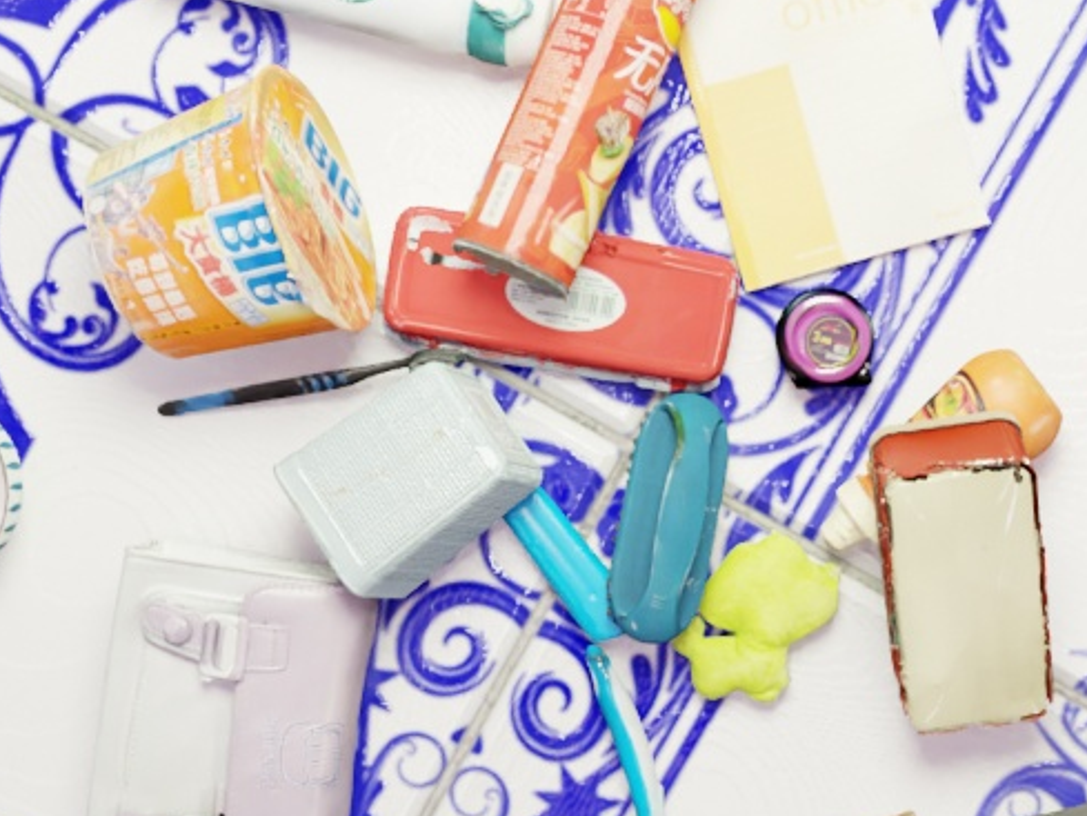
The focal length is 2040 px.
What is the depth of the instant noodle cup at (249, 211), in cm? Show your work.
Edges: (258, 69), (356, 331)
Physical size across the view ≈ 15.4 cm
Size in the image = √((356 − 258)² + (331 − 69)²) = 280 px
Distance = focal length × physical size / size in the image = 2040 × 15.4 / 280 = 112.2 cm
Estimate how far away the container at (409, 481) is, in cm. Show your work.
Edges: (318, 547), (502, 412)
Physical size across the view ≈ 12.7 cm
Size in the image = √((502 − 318)² + (547 − 412)²) = 228 px
Distance = focal length × physical size / size in the image = 2040 × 12.7 / 228 = 113.6 cm
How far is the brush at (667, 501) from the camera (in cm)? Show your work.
Edges: (689, 391), (648, 642)
Physical size across the view ≈ 14.3 cm
Size in the image = √((689 − 648)² + (642 − 391)²) = 254 px
Distance = focal length × physical size / size in the image = 2040 × 14.3 / 254 = 114.9 cm
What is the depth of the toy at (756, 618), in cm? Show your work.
Edges: (800, 545), (700, 695)
Physical size across the view ≈ 10.4 cm
Size in the image = √((800 − 700)² + (695 − 545)²) = 180 px
Distance = focal length × physical size / size in the image = 2040 × 10.4 / 180 = 117.9 cm
